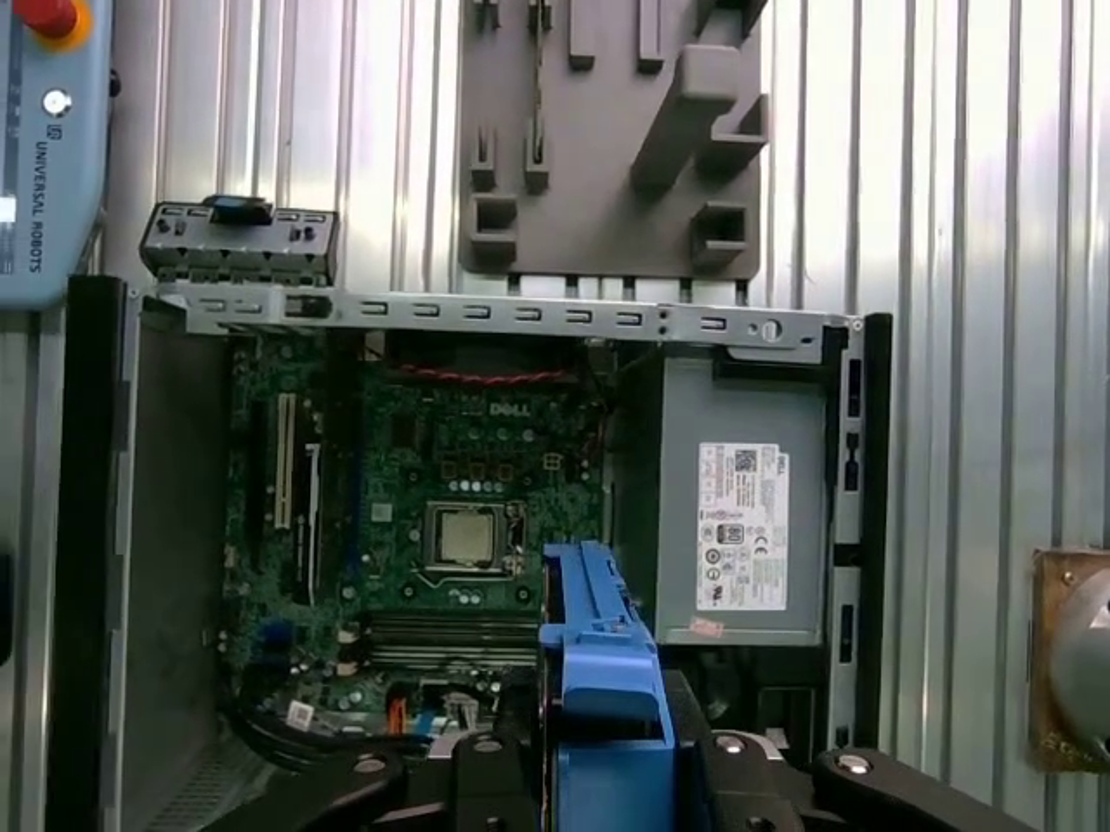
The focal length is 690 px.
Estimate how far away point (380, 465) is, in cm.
44.6
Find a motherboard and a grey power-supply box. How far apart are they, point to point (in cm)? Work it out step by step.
Motherboard: pixel (434, 501), depth: about 44.3 cm
Grey power-supply box: pixel (736, 501), depth: about 31.7 cm
Gap in the image plane: about 16.2 cm
Depth gap = 44.3 - 31.7 = 12.6 cm
Total distance = sqrt(gap in the image plane^2 + depth gap^2) = sqrt(16.2^2 + 12.6^2) = 20.5 cm
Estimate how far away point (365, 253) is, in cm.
46.4
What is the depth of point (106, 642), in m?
0.287
